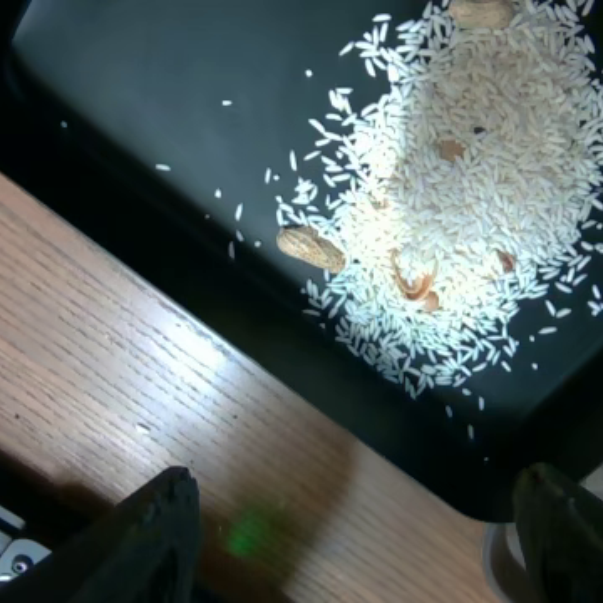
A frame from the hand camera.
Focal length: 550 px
Input: Am I supposed to move up or down in my camera frame to point at the black tray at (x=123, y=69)?
A. down
B. up
Output: B
Input: Approach-axis distance from fingertips to the black tray, please.
A. 5.6 inches
B. 21.1 inches
C. 10.9 inches
Output: A
Input: Determine the left-right offset of the black tray from the fingertips.
A. left 3.3 inches
B. right 3.3 inches
Output: A
